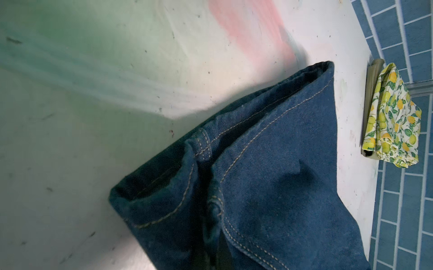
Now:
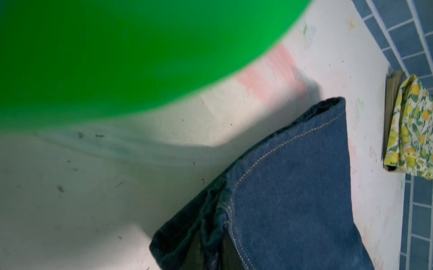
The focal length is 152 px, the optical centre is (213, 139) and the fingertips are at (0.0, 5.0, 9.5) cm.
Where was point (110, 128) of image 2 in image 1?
[33, 35]
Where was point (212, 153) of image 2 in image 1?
[183, 101]
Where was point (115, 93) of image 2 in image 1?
out of view
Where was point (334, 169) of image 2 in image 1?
[323, 138]
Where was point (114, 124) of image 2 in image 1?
[39, 30]
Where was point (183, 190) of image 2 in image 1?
[145, 139]
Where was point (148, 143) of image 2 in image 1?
[93, 69]
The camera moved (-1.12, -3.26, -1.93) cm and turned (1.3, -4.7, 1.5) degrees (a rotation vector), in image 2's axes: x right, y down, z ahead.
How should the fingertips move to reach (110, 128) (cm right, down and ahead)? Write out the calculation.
Same point in image 1: (33, 35)
Lens distortion: small
With the camera's turn undone = (33, 35) rotated by (-1.3, 4.7, -1.5) degrees = (60, 53)
Disparity in y = 53 - 128 = -75 px
Pixels from centre = 53 - 139 = -86 px
Depth = (focal length · move down - pixels from centre · move ahead) / disparity = (152 · (-3.26) - (-86) · (-1.93)) / (-75) = (-495.52 - 165.98) / (-75) = -661.5 / (-75) = 8.8 cm
Right of the camera = (x - centre x) · depth / focal length = (110 - 213) · 8.8 / 152 = -6.0 cm
Down from the camera = (y - centre y) · depth / focal length = (128 - 139) · 8.8 / 152 = -0.6 cm
From the fingertips = (right, down, depth) - fingertips = (-6.0, -0.6, 8.8) - (0.0, 5.0, 9.5) = (-6.0, -5.6, -0.7) cm
Would closing now pinch that exact spot? no
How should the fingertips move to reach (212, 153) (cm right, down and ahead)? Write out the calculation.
Same point in image 1: (183, 101)
Lens distortion: small
With the camera's turn undone = (183, 101) rotated by (-1.3, 4.7, -1.5) degrees = (195, 106)
Disparity in y = 106 - 153 = -47 px
Pixels from centre = 106 - 139 = -33 px
Depth = (focal length · move down - pixels from centre · move ahead) / disparity = (152 · (-3.26) - (-33) · (-1.93)) / (-47) = (-495.52 - 63.69) / (-47) = -559.21 / (-47) = 11.9 cm
Right of the camera = (x - centre x) · depth / focal length = (212 - 213) · 11.9 / 152 = -0.1 cm
Down from the camera = (y - centre y) · depth / focal length = (153 - 139) · 11.9 / 152 = 1.1 cm
From the fingertips = (right, down, depth) - fingertips = (-0.1, 1.1, 11.9) - (0.0, 5.0, 9.5) = (-0.1, -3.9, 2.4) cm
Would closing now pinch that exact spot? no
